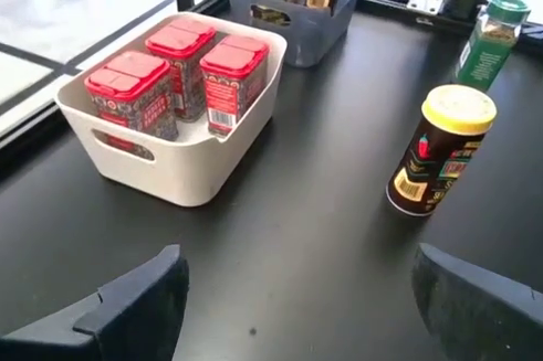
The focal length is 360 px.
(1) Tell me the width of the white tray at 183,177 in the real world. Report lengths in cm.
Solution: About 21.7 cm.
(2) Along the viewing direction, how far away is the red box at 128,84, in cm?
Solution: About 29.1 cm.
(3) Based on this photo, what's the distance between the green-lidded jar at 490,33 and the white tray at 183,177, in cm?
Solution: About 38.7 cm.
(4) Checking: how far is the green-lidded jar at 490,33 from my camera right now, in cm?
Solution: About 40.7 cm.
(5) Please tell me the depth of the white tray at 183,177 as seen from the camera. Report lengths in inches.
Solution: About 11.3 in.
